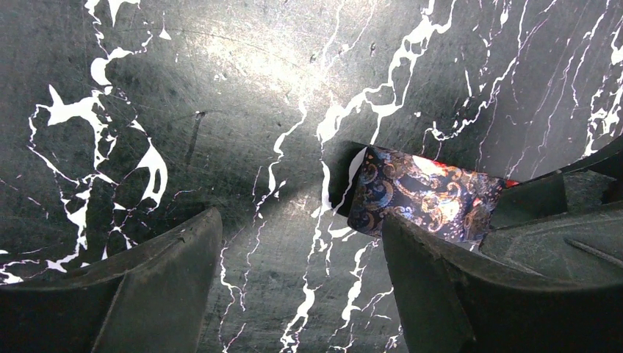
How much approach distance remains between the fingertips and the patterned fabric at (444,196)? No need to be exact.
Approx. 0.01 m.

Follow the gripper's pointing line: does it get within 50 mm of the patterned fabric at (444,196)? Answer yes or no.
No

